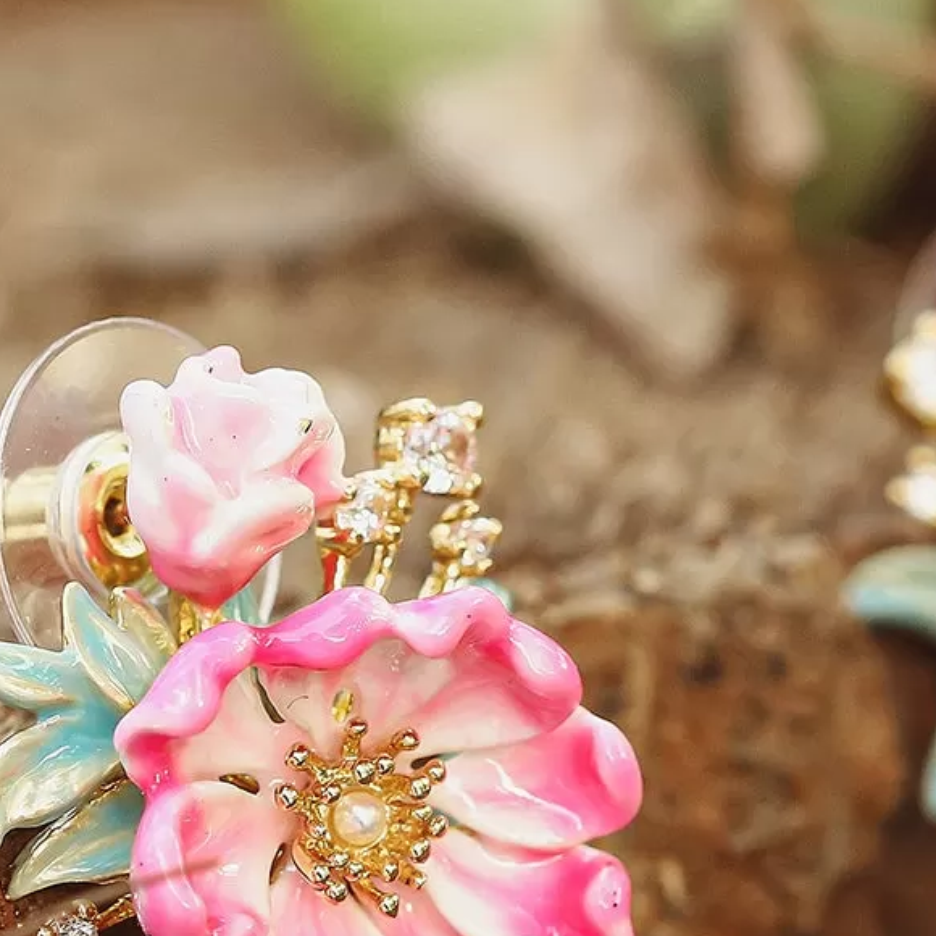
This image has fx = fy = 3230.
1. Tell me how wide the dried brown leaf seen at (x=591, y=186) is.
8 mm
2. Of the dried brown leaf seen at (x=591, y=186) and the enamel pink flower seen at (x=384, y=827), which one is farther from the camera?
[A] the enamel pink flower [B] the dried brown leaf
[B]
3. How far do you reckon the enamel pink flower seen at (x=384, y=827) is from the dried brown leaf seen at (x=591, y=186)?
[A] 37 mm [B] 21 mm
[A]
